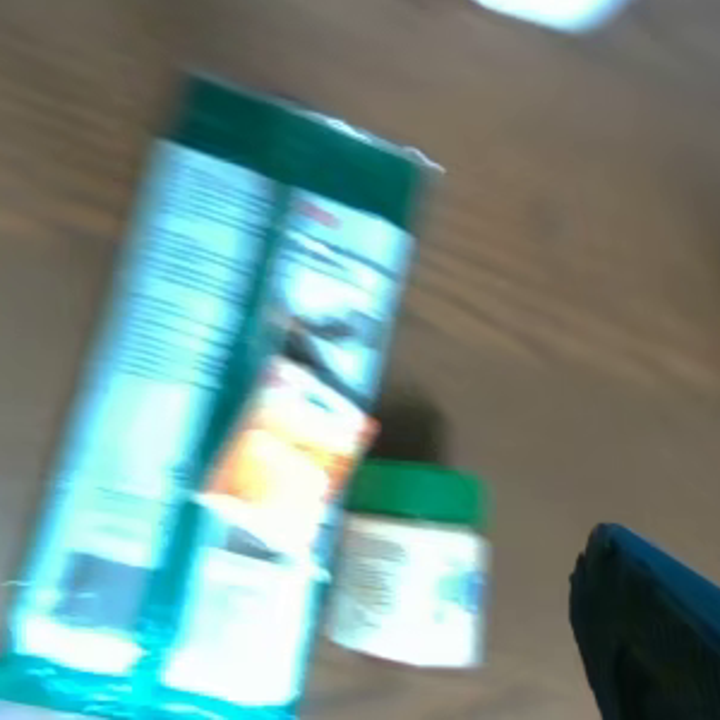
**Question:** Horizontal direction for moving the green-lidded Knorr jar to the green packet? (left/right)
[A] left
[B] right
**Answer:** A

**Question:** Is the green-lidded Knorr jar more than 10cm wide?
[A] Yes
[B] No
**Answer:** B

